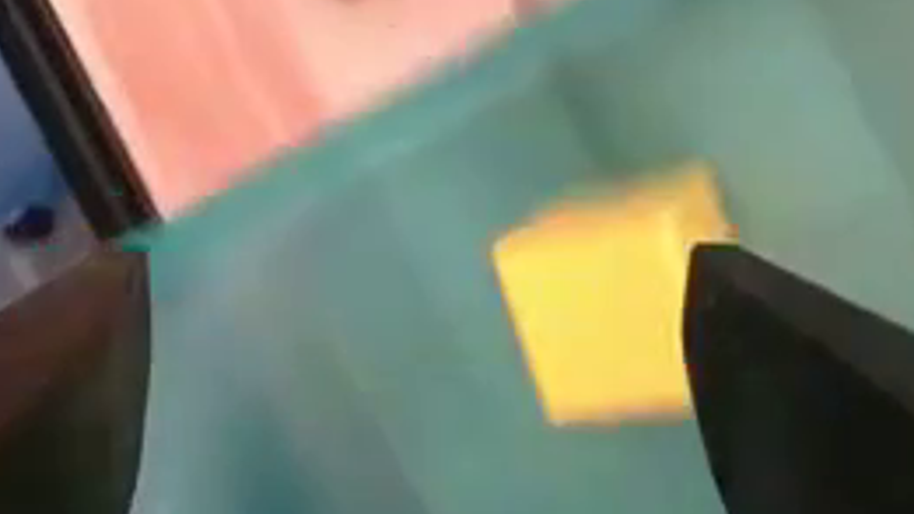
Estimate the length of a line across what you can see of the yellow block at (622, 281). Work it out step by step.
Actual size ≈ 3.9 cm
Endpoints: (598, 198), (662, 420)
Apparent size = √((662 − 598)² + (420 − 198)²) = 231 px
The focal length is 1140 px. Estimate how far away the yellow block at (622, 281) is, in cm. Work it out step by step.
Distance = focal length × actual size / apparent size = 1140 × 3.9 / 231 = 19.2 cm
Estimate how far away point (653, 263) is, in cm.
19.0
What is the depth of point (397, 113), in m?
0.228
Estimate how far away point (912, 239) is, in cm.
18.5
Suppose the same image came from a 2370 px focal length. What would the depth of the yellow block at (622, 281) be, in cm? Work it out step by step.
Distance = focal length × actual size / apparent size = 2370 × 3.9 / 231 = 40.0 cm
